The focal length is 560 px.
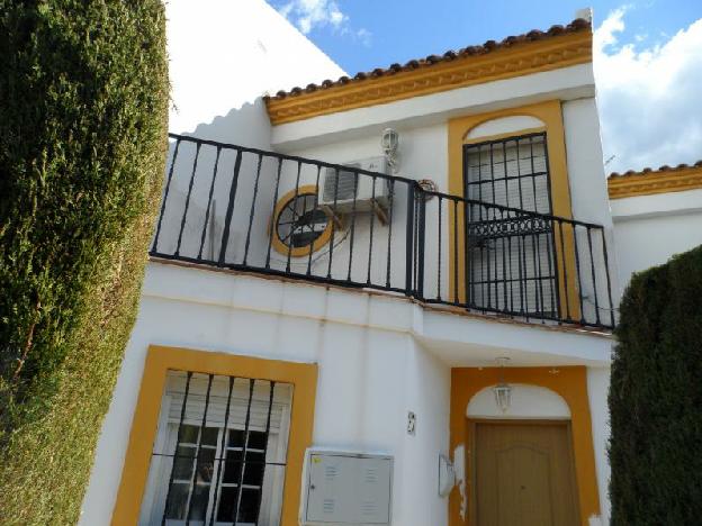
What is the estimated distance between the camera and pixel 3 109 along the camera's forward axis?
2.43 m

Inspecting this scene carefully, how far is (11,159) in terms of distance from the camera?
7.75 feet

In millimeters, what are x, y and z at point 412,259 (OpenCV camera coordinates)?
(561, -36, 5132)

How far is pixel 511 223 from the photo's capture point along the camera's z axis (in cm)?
671

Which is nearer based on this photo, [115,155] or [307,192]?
[115,155]

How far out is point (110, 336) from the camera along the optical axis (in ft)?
8.69

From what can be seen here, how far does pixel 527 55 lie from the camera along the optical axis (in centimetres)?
697

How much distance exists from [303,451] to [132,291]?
192 centimetres

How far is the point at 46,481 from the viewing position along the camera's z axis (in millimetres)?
2283

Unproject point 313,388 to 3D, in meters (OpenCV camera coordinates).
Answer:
(-0.29, 0.96, 4.30)

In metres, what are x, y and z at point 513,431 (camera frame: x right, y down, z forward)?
(1.61, 1.67, 5.57)

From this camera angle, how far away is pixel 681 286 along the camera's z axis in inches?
116

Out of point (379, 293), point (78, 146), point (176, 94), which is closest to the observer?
point (78, 146)

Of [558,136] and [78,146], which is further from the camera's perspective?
[558,136]

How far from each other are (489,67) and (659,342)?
5.11m

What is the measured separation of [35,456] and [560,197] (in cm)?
588

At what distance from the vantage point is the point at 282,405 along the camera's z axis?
4.50m

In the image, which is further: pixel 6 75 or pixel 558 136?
pixel 558 136

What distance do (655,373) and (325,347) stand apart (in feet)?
7.75

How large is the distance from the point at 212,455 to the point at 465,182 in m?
4.49

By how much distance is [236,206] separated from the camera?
7.28 meters

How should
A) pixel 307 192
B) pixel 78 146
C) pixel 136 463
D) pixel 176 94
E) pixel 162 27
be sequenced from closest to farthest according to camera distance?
pixel 78 146
pixel 162 27
pixel 136 463
pixel 176 94
pixel 307 192

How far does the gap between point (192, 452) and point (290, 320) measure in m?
1.26
